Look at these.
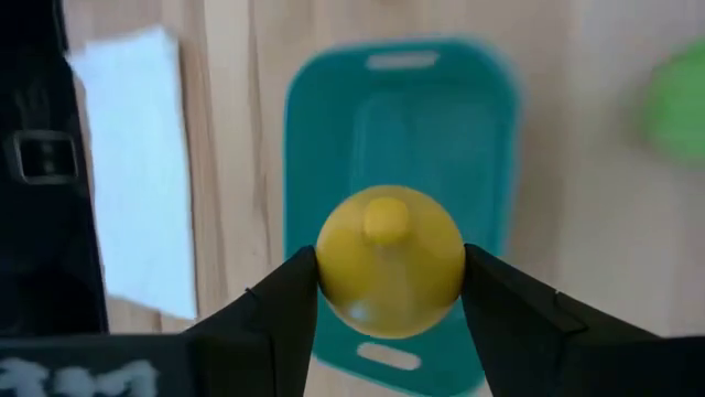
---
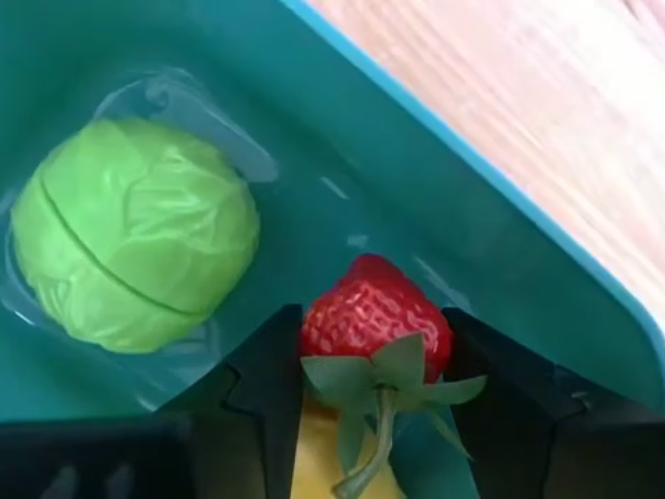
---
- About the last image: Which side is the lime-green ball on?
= left
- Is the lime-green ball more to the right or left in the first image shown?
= right
